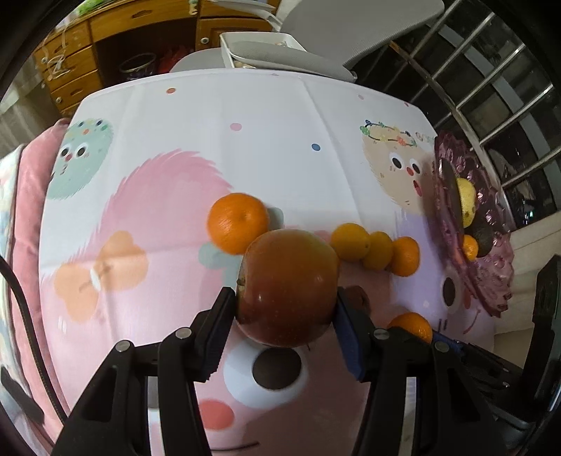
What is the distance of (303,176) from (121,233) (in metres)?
0.18

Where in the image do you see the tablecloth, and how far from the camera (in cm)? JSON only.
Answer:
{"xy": [217, 116], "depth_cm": 20.4}

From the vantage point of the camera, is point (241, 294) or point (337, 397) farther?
point (337, 397)

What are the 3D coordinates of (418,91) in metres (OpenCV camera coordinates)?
(0.417, -0.438, 0.431)

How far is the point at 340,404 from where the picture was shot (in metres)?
0.15

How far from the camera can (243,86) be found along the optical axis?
228 mm

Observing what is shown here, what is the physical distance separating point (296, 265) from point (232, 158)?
14.3 centimetres

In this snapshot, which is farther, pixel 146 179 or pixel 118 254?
pixel 146 179

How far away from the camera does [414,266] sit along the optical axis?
177 mm

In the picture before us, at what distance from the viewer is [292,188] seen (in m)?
0.20

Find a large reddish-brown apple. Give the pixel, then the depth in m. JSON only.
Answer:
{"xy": [288, 286], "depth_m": 0.090}

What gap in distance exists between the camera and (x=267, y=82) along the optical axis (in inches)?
9.47

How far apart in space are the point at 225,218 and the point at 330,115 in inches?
8.36

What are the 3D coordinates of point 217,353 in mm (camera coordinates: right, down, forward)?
(-26, 49, 79)

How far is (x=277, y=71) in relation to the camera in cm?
25.5

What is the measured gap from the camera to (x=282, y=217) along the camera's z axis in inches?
7.41

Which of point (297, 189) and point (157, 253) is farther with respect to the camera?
point (297, 189)

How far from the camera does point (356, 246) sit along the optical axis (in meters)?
0.17

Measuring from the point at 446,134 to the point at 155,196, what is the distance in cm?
37.6
